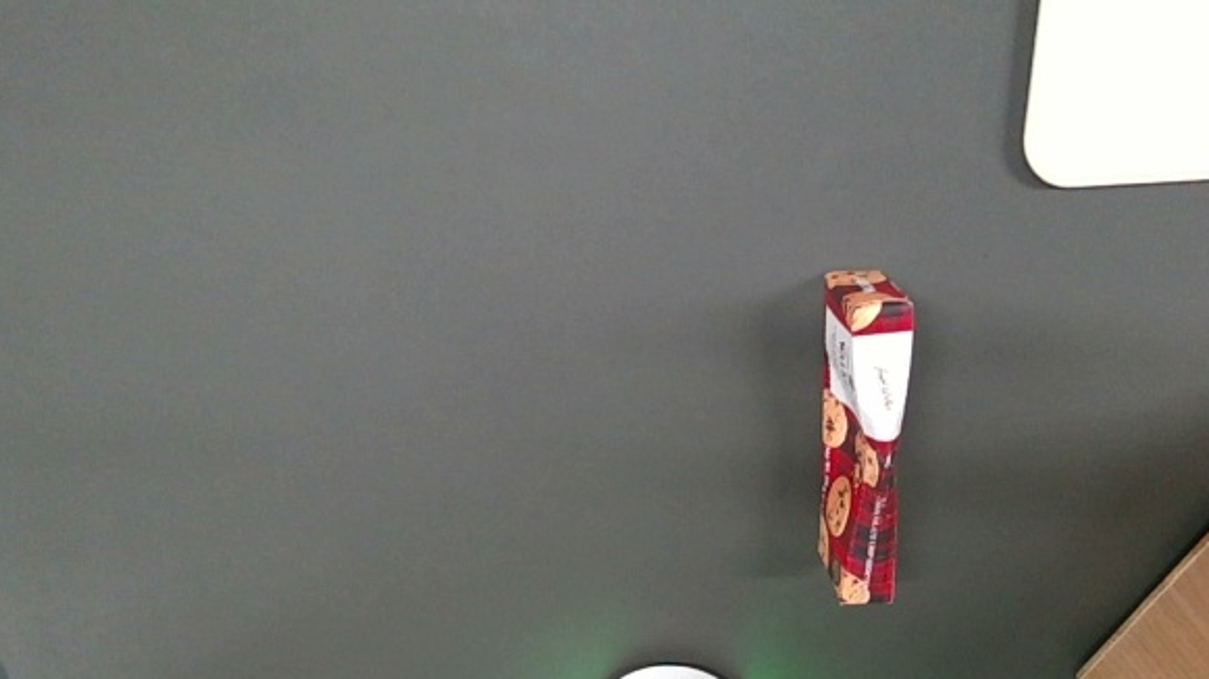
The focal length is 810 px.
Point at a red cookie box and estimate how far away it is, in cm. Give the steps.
Position in the image: (866, 434)
Endpoints: (861, 605), (870, 272)
Apparent size = √((870 - 861)² + (605 - 272)²) = 333 px
Real size ≈ 24.8 cm
Distance from the camera = focal length · real size / apparent size = 810 · 24.8 / 333 = 60.3 cm
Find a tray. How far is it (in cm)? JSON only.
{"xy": [1176, 65], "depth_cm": 51.5}
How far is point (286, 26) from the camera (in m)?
0.535
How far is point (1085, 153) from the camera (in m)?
0.541
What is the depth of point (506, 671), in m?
0.777
